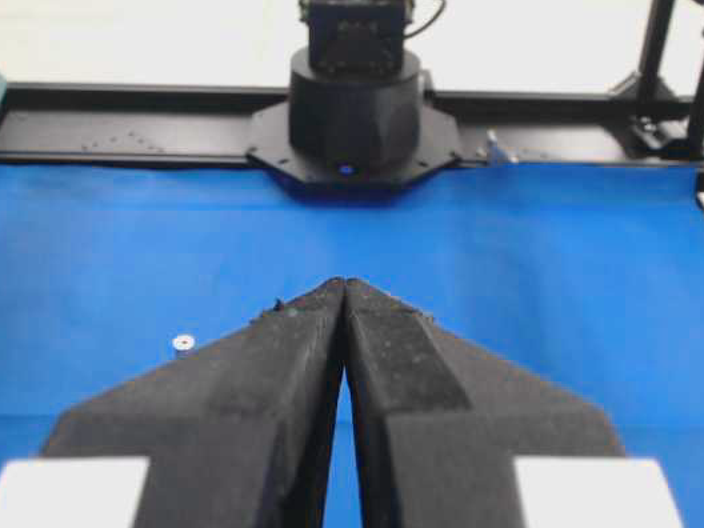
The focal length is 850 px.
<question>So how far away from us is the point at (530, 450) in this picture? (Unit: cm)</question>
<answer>6.1</answer>
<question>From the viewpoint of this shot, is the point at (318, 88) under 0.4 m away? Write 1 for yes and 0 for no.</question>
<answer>0</answer>
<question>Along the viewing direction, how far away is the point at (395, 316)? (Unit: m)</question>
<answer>0.103</answer>
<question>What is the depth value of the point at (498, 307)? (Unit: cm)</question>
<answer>60.5</answer>
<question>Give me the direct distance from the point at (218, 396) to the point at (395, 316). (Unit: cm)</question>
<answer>3.7</answer>
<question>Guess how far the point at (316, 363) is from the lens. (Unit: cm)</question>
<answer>9.1</answer>
